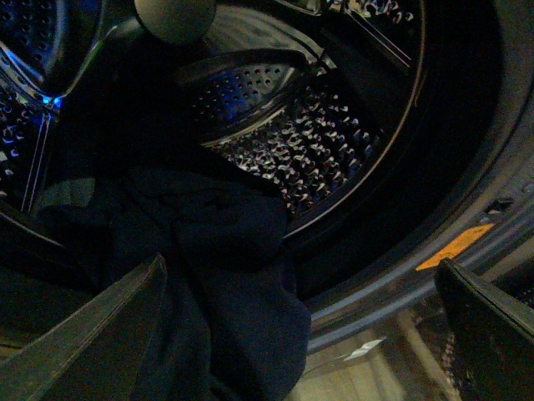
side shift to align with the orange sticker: right 15.5 centimeters
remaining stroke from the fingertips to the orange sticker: 13.7 centimeters
